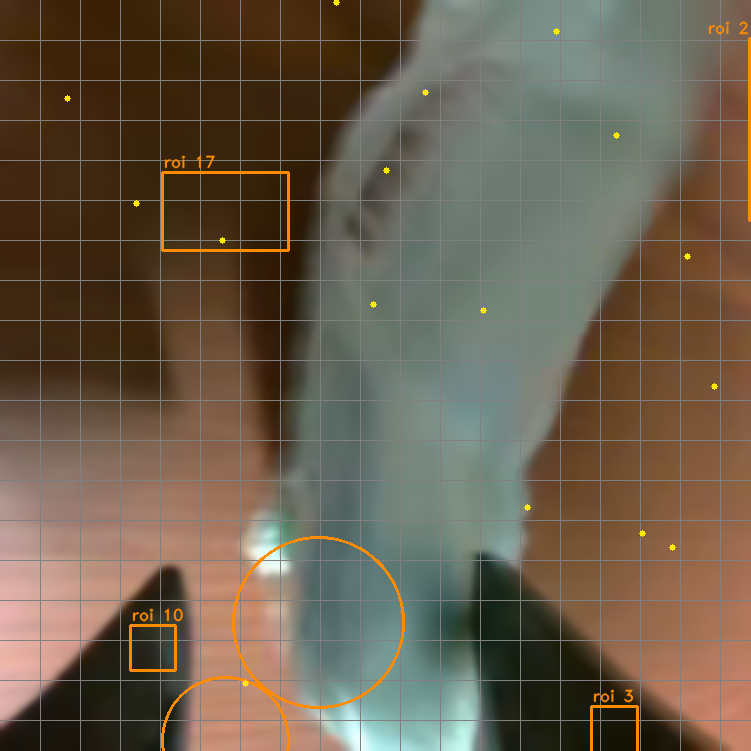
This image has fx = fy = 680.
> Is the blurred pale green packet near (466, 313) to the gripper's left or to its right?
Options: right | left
right
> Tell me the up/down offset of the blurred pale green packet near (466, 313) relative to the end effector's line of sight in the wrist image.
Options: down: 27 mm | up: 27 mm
up: 27 mm
